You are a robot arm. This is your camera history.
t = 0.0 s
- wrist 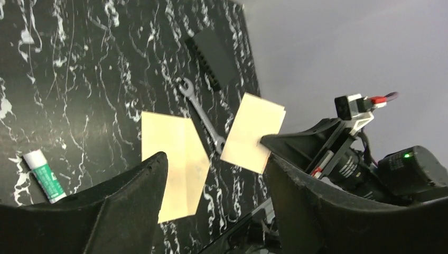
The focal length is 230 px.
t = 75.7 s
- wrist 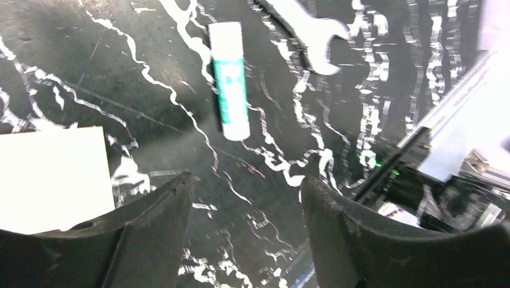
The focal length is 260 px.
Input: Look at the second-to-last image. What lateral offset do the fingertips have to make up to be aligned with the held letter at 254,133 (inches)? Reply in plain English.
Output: Maybe 2 inches to the right.
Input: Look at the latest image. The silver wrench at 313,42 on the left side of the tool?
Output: No.
